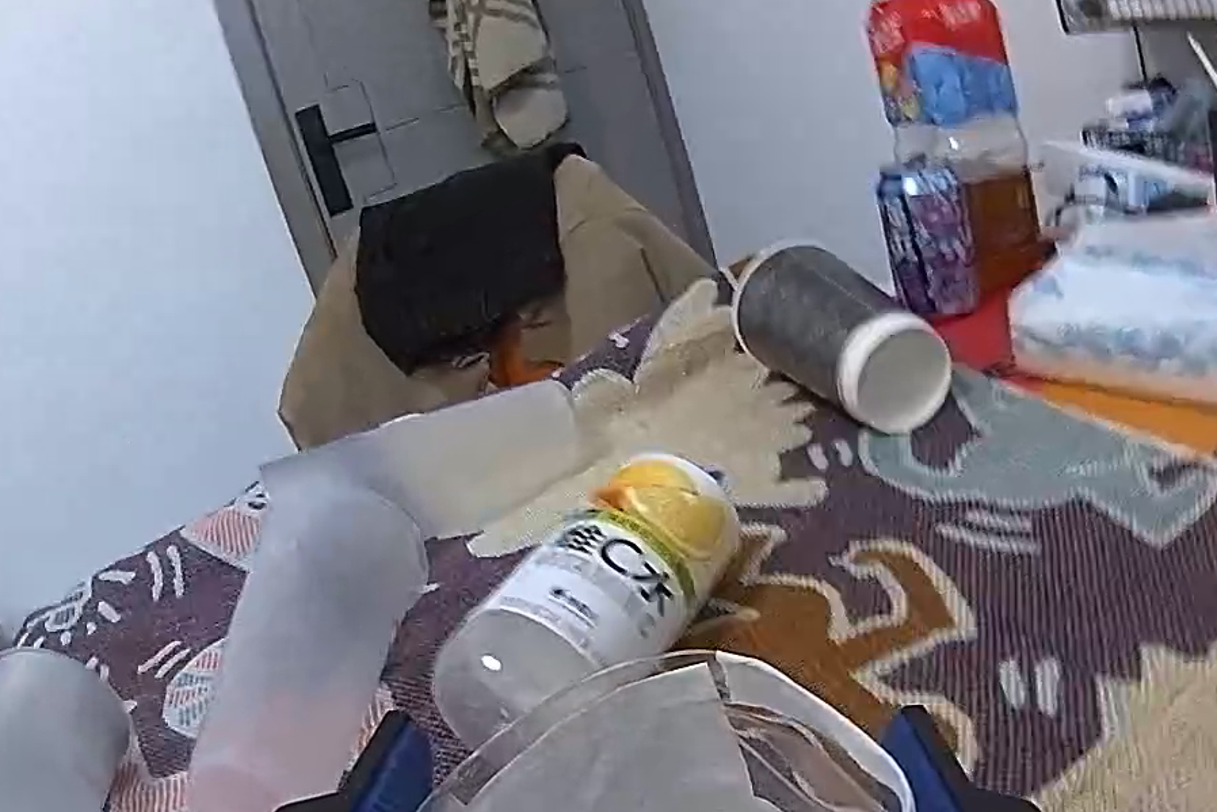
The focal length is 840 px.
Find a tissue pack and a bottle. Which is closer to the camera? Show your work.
Tissue pack: at (1140, 311), depth: about 38.3 cm
Bottle: at (596, 590), depth: about 27.8 cm
Compare the depths: 27.8 < 38.3
Closer: bottle
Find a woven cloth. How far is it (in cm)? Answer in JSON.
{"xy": [1125, 725], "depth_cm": 22.5}
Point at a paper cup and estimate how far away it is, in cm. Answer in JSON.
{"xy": [835, 317], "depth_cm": 43.4}
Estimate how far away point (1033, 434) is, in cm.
38.3
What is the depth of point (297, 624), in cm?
31.8
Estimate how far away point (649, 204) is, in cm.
183.8
